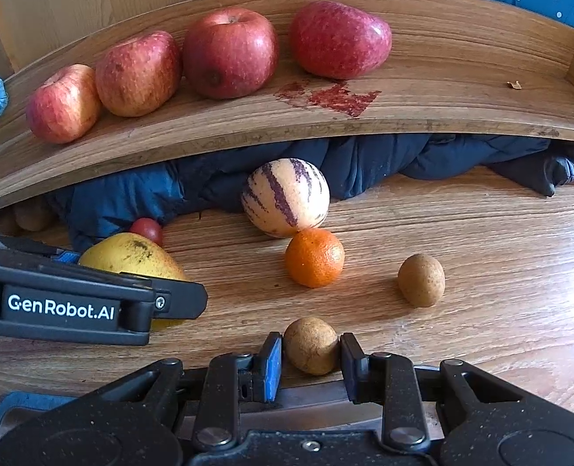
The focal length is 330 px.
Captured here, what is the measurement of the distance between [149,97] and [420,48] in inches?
8.57

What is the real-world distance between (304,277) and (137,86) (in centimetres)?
16.1

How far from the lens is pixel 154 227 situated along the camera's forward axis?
21.2cm

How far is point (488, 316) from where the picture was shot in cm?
16.0

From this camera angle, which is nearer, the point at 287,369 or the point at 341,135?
the point at 287,369

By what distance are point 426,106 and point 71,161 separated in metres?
0.243

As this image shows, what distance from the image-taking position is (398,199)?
22.6cm

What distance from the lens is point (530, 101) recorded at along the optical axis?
0.638 feet

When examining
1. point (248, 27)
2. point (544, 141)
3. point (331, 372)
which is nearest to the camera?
point (331, 372)

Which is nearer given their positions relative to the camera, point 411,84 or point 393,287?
point 393,287

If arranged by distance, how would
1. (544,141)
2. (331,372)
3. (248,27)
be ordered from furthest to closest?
(544,141) > (248,27) > (331,372)

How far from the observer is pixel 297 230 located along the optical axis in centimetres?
18.7

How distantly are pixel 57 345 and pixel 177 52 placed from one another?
0.706ft

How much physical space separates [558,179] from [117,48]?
1.158ft

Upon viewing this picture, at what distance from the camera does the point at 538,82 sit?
8.55 inches

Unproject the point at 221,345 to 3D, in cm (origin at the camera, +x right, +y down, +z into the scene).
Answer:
(-3.7, 6.1, 17.0)

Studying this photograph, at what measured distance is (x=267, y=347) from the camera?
11.6cm

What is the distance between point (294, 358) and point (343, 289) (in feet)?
0.207

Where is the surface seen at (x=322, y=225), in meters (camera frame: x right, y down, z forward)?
(0.023, -0.005, 0.216)

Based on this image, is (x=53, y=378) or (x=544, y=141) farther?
(x=544, y=141)

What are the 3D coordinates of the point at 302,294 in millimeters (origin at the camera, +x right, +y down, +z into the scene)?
(9, 35, 185)

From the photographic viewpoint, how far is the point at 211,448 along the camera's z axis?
5.1 cm

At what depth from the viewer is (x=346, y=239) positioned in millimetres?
208
